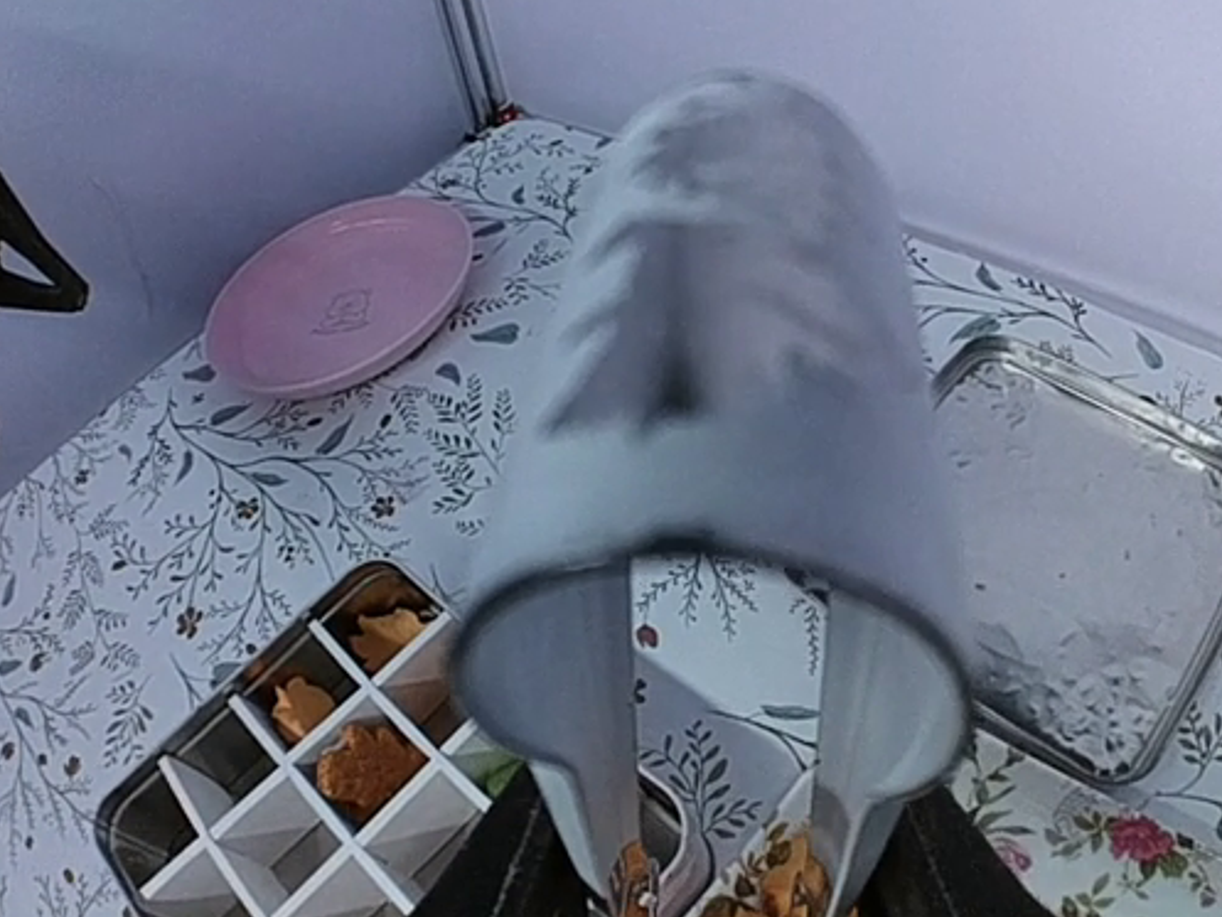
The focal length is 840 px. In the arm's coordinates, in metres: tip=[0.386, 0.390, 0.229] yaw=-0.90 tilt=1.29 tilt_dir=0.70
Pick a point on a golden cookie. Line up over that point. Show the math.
Golden cookie: pixel (365, 770)
Spot straight below the gripper: (719, 774)
Error right in the picture ≈ -0.152 m
Error up in the picture ≈ 0.061 m
Picture right, in the arm's axes = (cos(yaw), sin(yaw)) = (cos(-0.90), sin(-0.90)) = (0.622, -0.783)
Picture up, in the arm's axes = (-sin(yaw), cos(yaw)) = (0.783, 0.622)
Move = error right × picture right + error up × picture up = -0.152 × (0.622, -0.783) + 0.061 × (0.783, 0.622) = (-0.047, 0.157) m
Target = tip + move = (0.386, 0.390) + (-0.047, 0.157) = (0.339, 0.547) m
Distance to move = √((-0.047)² + 0.157²) = 0.164 m
Lined up to begin with (within 0.02 m)? 0.164 ≥ 0.02, so no
